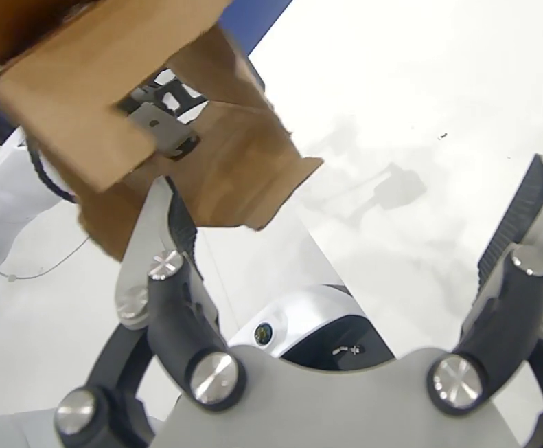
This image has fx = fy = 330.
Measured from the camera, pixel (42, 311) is 302.7 centimeters away.
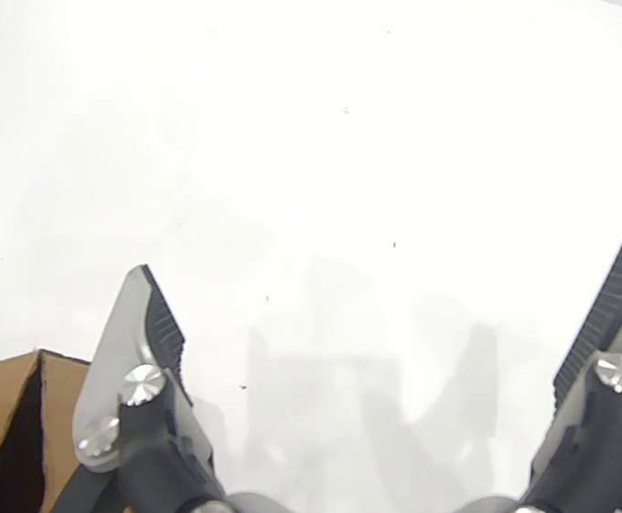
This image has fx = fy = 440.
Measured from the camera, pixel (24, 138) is 32.0 centimeters away.
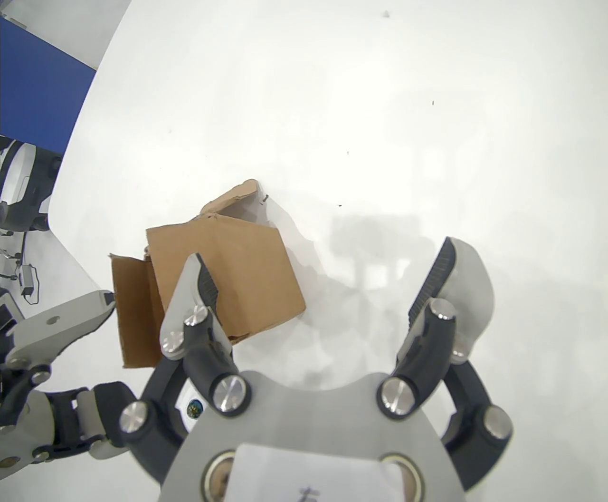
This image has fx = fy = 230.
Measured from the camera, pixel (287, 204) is 21.6 centimeters away.
